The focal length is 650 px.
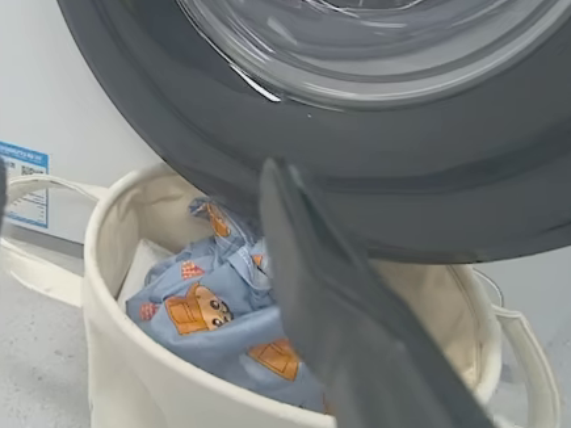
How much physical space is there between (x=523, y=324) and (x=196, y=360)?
289mm

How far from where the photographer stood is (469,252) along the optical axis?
458 mm

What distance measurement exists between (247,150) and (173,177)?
96 millimetres

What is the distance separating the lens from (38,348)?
0.67m

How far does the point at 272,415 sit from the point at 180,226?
0.794 ft

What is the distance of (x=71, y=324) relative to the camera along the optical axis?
699 mm

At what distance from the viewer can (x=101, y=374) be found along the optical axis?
49.5 centimetres

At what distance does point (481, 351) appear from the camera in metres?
0.50

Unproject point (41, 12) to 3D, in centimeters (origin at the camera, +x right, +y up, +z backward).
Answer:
(-22.3, 18.3, -55.4)

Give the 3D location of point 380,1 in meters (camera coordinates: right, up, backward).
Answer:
(0.076, 0.169, -0.524)

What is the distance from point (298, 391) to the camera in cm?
51.9

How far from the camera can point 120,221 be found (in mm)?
565

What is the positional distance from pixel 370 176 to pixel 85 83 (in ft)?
0.95

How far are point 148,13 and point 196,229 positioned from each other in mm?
206

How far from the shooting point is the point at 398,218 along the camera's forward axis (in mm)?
476

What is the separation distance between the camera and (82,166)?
0.67 metres

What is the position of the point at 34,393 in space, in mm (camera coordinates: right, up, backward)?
(-245, -178, -635)

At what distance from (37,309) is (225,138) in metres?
0.32
